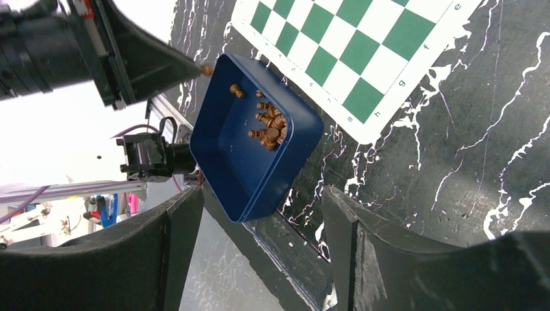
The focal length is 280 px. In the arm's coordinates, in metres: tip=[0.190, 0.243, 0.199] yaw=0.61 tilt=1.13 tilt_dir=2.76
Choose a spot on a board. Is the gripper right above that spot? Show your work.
Board: at (356, 48)
Going straight down, the gripper lands at: (409, 173)
Error right in the picture ≈ -0.055 m
Error up in the picture ≈ 0.135 m
Picture right, in the arm's axes = (cos(yaw), sin(yaw)) = (cos(0.61), sin(0.61)) = (0.820, 0.573)
Picture up, in the arm's axes = (-sin(yaw), cos(yaw)) = (-0.573, 0.820)
Move = error right × picture right + error up × picture up = -0.055 × (0.820, 0.573) + 0.135 × (-0.573, 0.820) = (-0.122, 0.079) m
New position = tip + move = (0.190, 0.243) + (-0.122, 0.079) = (0.068, 0.322) m
Distance to move = √((-0.122)² + 0.079²) = 0.145 m
Lined up (within 0.02 m)? 0.145 ≥ 0.02, so no
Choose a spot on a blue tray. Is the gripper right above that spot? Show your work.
Blue tray: at (251, 173)
Going straight down, the gripper lands at: (409, 173)
Error right in the picture ≈ -0.247 m
Error up in the picture ≈ -0.011 m
Picture right, in the arm's axes = (cos(yaw), sin(yaw)) = (cos(0.61), sin(0.61)) = (0.820, 0.573)
Picture up, in the arm's axes = (-sin(yaw), cos(yaw)) = (-0.573, 0.820)
Move = error right × picture right + error up × picture up = -0.247 × (0.820, 0.573) + (-0.011) × (-0.573, 0.820) = (-0.196, -0.151) m
New position = tip + move = (0.190, 0.243) + (-0.196, -0.151) = (-0.006, 0.092) m
Distance to move = √((-0.196)² + (-0.151)²) = 0.247 m
Lined up (within 0.02 m)? 0.247 ≥ 0.02, so no
